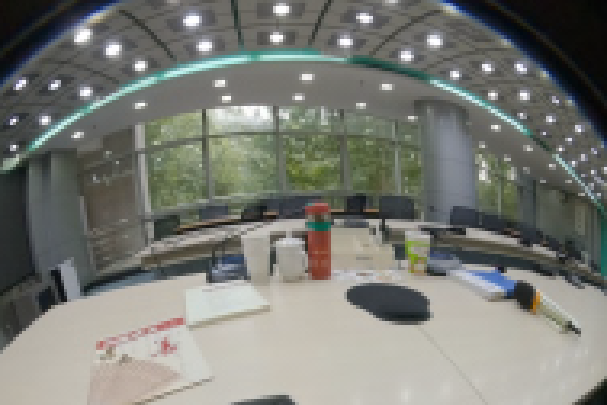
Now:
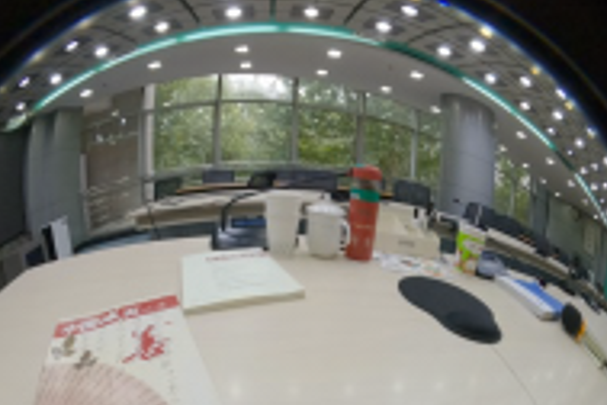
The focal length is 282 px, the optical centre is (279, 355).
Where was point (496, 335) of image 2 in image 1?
[424, 317]
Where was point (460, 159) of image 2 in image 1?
[440, 164]
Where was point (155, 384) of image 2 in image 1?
[172, 365]
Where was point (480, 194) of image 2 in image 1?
[463, 196]
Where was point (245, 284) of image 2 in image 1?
[230, 305]
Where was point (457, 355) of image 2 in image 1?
[379, 333]
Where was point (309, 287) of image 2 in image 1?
[276, 303]
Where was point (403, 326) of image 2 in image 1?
[339, 320]
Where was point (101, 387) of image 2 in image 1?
[137, 371]
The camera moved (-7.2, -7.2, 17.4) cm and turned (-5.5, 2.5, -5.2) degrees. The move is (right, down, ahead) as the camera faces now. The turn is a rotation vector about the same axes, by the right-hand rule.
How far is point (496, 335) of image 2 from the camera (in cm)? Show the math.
In image 1: (424, 317)
Lens distortion: too large to triangulate
Depth ~ 36.4 cm
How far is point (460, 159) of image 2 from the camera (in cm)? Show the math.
In image 1: (440, 164)
Lens distortion: too large to triangulate
Depth ~ 268.2 cm
